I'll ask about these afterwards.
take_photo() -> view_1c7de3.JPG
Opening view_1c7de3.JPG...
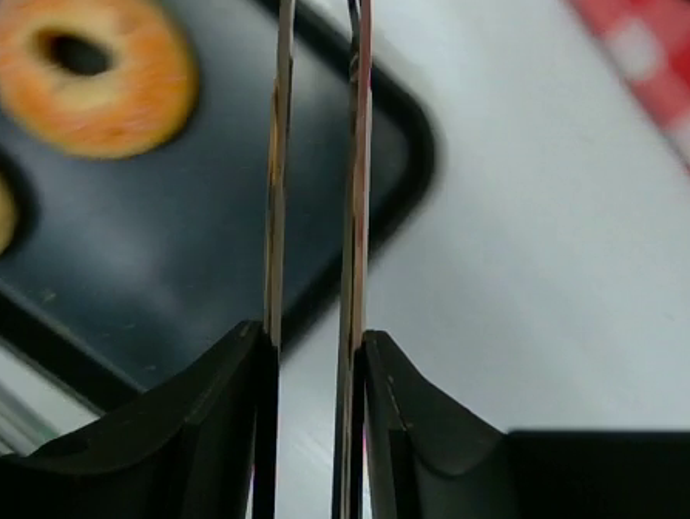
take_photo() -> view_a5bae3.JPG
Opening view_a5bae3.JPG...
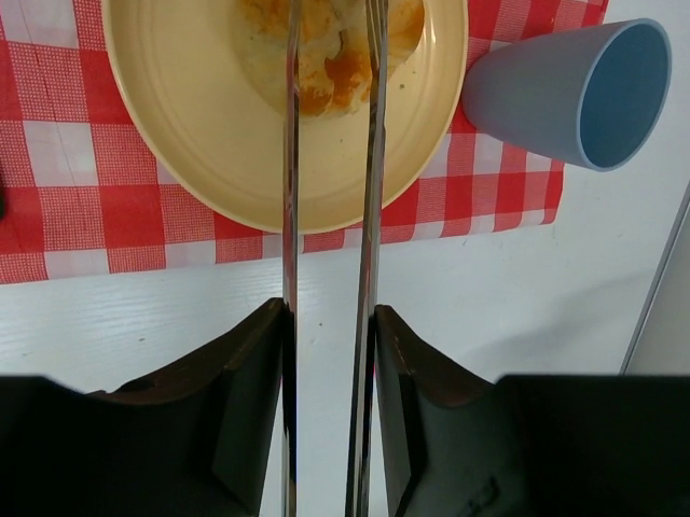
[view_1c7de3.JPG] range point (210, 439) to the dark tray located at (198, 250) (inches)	10
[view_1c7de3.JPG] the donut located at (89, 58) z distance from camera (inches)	12
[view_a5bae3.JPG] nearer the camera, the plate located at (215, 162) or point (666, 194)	plate located at (215, 162)
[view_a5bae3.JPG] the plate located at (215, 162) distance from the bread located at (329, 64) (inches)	3
